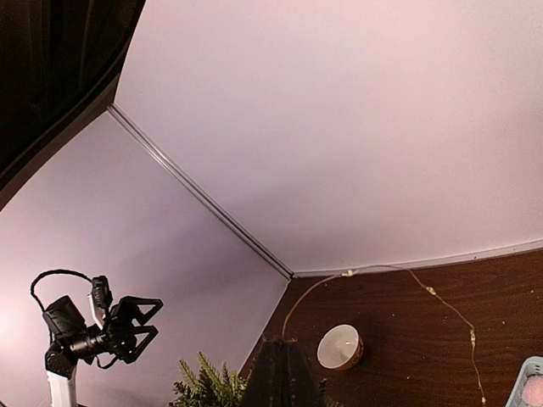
(1) whether pixel (127,141) is farther from the viewer than pixel (477,293)
Solution: Yes
(2) Tell which is farther away: pixel (470,253) or pixel (91,108). Reply in plain English.
Solution: I think pixel (91,108).
(3) For the log: distance between pixel (477,293) and pixel (91,108)? (Unit: centimeters) Reply in plain English.
Solution: ~371.4 centimeters
